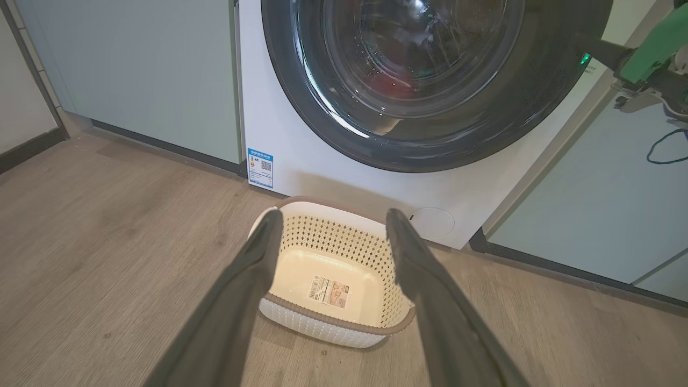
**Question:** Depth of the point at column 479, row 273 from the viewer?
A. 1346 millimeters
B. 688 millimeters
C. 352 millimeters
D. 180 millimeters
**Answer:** B. 688 millimeters

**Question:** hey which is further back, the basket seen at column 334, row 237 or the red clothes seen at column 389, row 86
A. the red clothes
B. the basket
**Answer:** B. the basket

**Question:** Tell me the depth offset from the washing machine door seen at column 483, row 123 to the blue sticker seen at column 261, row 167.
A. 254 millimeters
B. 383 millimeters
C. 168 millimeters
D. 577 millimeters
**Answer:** A. 254 millimeters

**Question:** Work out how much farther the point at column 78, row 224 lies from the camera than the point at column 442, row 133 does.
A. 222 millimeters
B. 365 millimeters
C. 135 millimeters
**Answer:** C. 135 millimeters

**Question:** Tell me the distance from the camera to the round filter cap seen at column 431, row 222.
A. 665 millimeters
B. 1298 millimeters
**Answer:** A. 665 millimeters

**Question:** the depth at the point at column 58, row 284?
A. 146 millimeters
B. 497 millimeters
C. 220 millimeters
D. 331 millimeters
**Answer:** B. 497 millimeters

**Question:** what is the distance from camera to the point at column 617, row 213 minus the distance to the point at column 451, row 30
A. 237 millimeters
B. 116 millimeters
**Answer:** B. 116 millimeters

